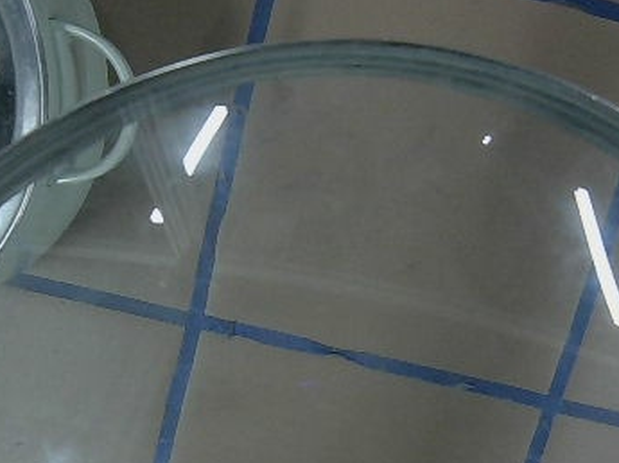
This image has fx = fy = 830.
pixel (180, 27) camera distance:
490 millimeters.
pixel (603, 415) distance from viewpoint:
514 millimeters.
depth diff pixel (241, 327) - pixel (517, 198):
69 millimeters.
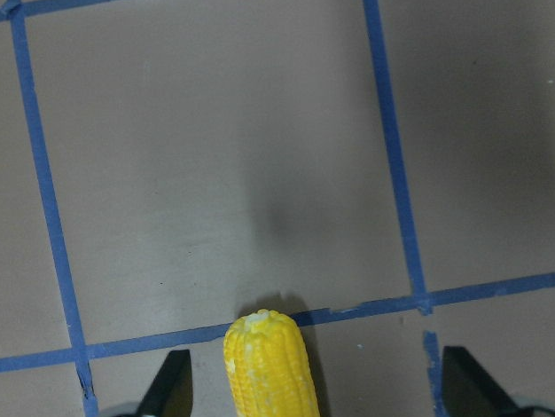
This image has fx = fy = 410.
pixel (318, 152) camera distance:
248 millimeters.
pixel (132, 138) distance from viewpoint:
249 millimeters.
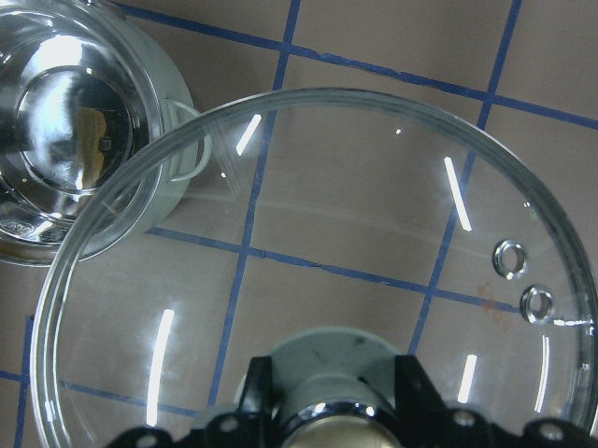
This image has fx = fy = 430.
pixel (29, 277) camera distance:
538 millimeters.
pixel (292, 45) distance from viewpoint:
476 millimeters.
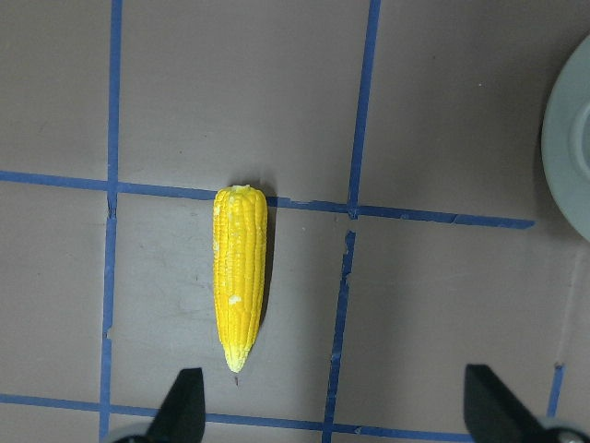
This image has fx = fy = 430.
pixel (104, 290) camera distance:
441 millimeters.
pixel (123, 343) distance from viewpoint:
450 millimeters.
